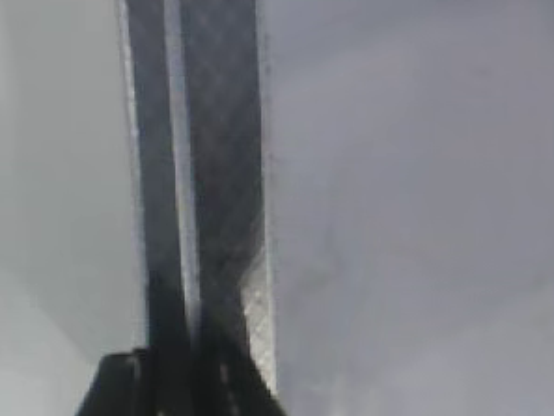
### Can you tell how far the surface at (504, 206) is from the camera? Measure in cm. Reply in plain English.
It's about 12.4 centimeters away.

### distance camera the surface at (547, 332)
Measure in cm. Reply in plain English.
It's about 13.1 centimeters away.

### Estimate depth: the surface at (340, 140). Measure in cm. Reply in plain English.
It's roughly 11.8 centimeters from the lens.

### Tell me the distance from the viewpoint to the surface at (340, 306). Measure in cm. Reply in plain English.
The surface at (340, 306) sits about 12.6 centimeters away.

### The surface at (110, 208) closer than 20 centimeters to the lens? Write 1 for yes and 0 for no.
1

### What's the distance to the surface at (392, 398) from the camera position? Measure in cm. Reply in plain English.
Looks like 13.2 centimeters.

### In three-dimensional space, how far apart are the surface at (340, 140) and the surface at (532, 92)? Measure in cm. Reply in plain English.
Roughly 2.4 centimeters in a straight line.

